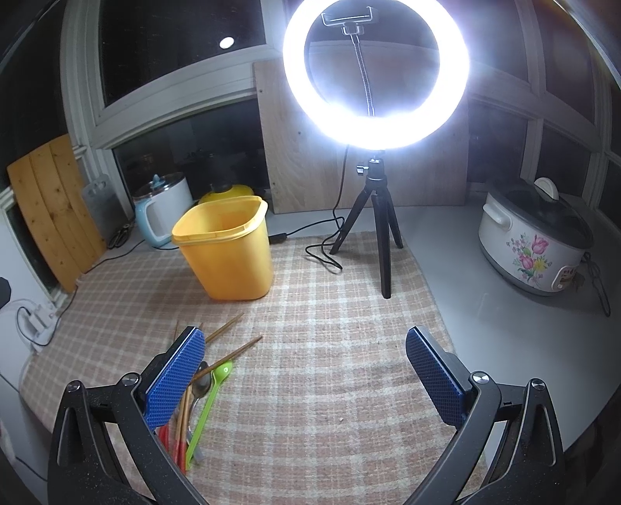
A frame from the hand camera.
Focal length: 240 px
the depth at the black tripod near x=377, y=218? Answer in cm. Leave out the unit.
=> 33.5
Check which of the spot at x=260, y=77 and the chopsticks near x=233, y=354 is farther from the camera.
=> spot at x=260, y=77
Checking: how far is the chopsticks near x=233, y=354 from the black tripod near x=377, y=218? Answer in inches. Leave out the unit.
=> 11.0
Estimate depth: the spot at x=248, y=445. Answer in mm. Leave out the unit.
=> 202
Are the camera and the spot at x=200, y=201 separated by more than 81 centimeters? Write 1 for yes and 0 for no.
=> 0
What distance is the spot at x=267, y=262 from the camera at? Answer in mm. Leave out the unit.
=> 368
